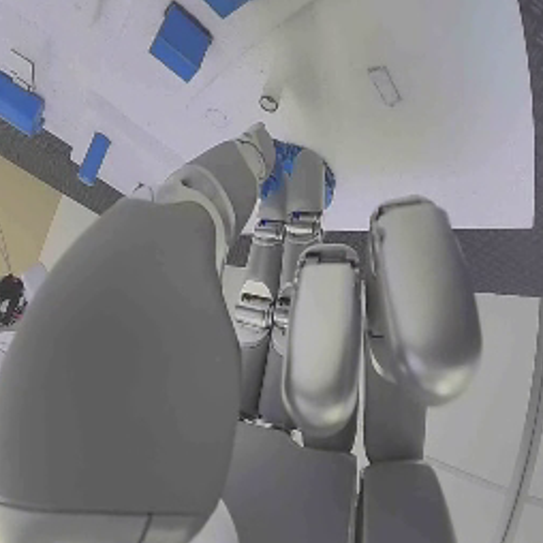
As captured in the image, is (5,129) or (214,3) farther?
(5,129)

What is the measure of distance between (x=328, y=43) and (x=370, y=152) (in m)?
0.063

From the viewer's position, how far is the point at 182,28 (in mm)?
96

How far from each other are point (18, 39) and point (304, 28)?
0.557 ft

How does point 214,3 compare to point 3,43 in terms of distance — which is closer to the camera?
point 214,3

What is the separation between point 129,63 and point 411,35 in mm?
143

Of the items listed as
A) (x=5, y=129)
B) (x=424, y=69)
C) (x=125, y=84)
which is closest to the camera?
(x=424, y=69)

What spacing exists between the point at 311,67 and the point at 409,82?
4.4 cm

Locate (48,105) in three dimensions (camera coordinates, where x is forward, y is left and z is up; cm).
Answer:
(20.1, 20.7, 12.9)

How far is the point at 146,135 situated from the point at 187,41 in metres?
0.124

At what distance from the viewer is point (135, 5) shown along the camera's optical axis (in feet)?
0.310

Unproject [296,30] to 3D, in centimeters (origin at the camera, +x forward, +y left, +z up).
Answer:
(10.3, -1.4, 7.8)

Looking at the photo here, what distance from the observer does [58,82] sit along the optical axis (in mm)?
164

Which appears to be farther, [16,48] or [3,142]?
[3,142]

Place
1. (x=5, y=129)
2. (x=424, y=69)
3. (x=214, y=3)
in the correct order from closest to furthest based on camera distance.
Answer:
(x=214, y=3), (x=424, y=69), (x=5, y=129)

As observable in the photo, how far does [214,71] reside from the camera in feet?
0.404

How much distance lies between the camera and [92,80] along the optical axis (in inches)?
6.18

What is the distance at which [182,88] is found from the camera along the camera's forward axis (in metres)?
0.144

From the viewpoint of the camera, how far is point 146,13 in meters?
0.098

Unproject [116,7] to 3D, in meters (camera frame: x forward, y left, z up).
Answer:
(0.103, 0.070, 0.105)

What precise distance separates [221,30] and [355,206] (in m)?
0.139

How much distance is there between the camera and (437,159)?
0.143m

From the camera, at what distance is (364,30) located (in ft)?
0.315
